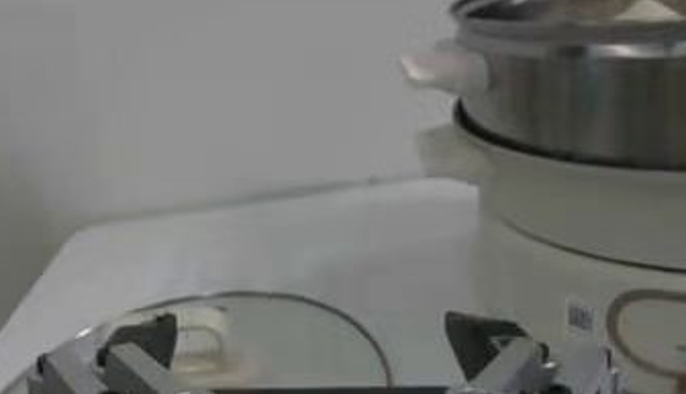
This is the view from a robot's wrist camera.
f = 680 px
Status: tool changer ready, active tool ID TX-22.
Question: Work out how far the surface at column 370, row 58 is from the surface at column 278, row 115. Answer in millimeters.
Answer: 119

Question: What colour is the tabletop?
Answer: White

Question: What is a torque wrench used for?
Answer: It is used to tighten a bolt or nut to a specific torque.

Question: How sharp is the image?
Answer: Blurry and soft

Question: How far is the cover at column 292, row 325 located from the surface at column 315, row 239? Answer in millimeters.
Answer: 162

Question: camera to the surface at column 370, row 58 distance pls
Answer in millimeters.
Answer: 736

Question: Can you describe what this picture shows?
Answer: A gripper faces a white tabletop with a clear round lid lying on it and a stacked cooking pot with a metal upper section to the right.

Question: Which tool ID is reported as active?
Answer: The active tool ID is TX-22.

